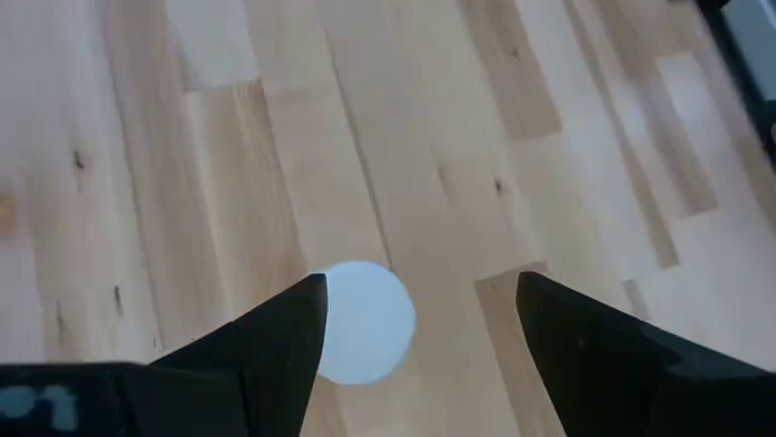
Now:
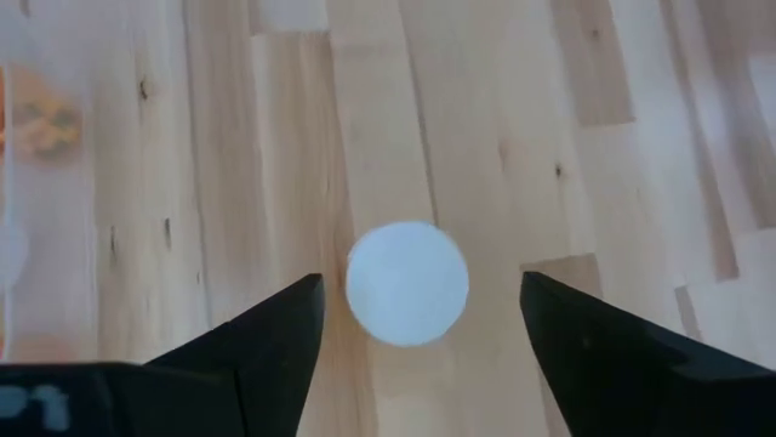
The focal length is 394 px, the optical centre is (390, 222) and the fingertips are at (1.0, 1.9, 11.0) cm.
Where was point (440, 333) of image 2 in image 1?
[389, 370]
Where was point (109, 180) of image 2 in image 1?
[51, 255]
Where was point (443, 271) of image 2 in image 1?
[386, 306]
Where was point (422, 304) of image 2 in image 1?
[370, 342]
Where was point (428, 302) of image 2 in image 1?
[376, 340]
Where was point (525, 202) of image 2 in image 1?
[471, 220]
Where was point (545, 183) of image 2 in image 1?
[487, 200]
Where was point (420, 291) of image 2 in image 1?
[366, 330]
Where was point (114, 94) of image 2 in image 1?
[47, 167]
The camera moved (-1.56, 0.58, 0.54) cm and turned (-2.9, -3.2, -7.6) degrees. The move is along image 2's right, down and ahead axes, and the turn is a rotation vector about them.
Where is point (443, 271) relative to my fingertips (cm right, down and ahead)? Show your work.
Match in image 1: (386, 306)
Lens distortion: small
Without the rotation = (386, 306) rotated by (2.9, 3.2, 7.6) degrees = (398, 286)
Shift in x = 398 - 443 = -45 px
Pixels from centre = 398 - 390 = 8 px
Depth = (focal length * move right - pixels from centre * move ahead) / shift = (394 * (-1.56) - 8 * 0.54) / (-45) = (-614.64 - 4.32) / (-45) = -618.96 / (-45) = 13.8 cm
Right of the camera = (x - centre x) * depth / focal length = (443 - 390) * 13.8 / 394 = 1.9 cm
Down from the camera = (y - centre y) * depth / focal length = (271 - 222) * 13.8 / 394 = 1.7 cm
From the fingertips = (right, down, depth) - fingertips = (1.9, 1.7, 13.8) - (1.0, 1.9, 11.0) = (0.9, -0.2, 2.8) cm
If I closed now, would that point be between the fingertips? no
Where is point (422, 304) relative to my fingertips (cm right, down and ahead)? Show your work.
Match in image 1: (370, 342)
Lens distortion: small
Without the rotation = (370, 342) rotated by (2.9, 3.2, 7.6) degrees = (378, 318)
Shift in x = 378 - 422 = -44 px
Pixels from centre = 378 - 390 = -12 px
Depth = (focal length * move right - pixels from centre * move ahead) / shift = (394 * (-1.56) - (-12) * 0.54) / (-44) = (-614.64 - (-6.48)) / (-44) = -608.16 / (-44) = 13.8 cm
Right of the camera = (x - centre x) * depth / focal length = (422 - 390) * 13.8 / 394 = 1.1 cm
Down from the camera = (y - centre y) * depth / focal length = (304 - 222) * 13.8 / 394 = 2.9 cm
From the fingertips = (right, down, depth) - fingertips = (1.1, 2.9, 13.8) - (1.0, 1.9, 11.0) = (0.1, 1.0, 2.8) cm
If I closed now, would that point be between the fingertips? no
